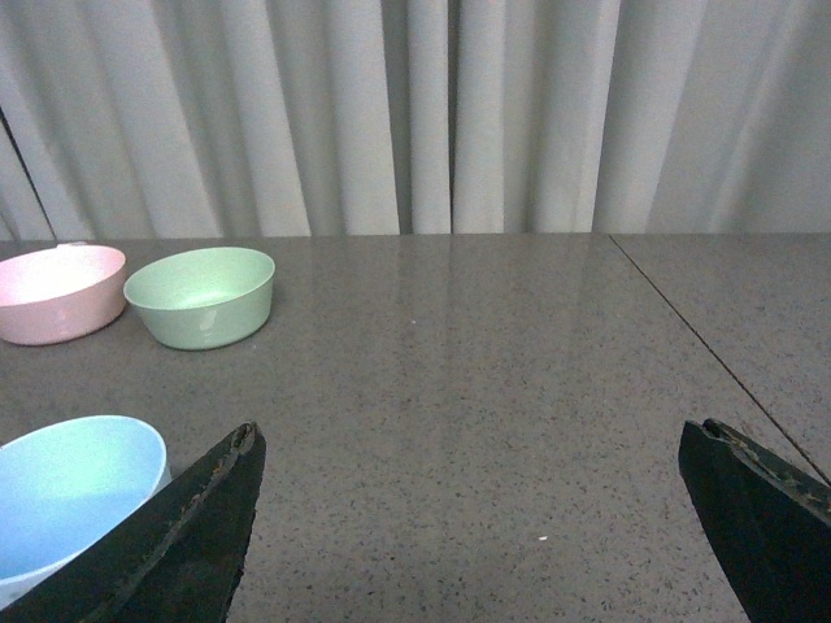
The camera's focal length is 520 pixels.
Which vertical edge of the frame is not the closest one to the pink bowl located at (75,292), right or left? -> right
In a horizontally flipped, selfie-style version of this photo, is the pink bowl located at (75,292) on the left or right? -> right
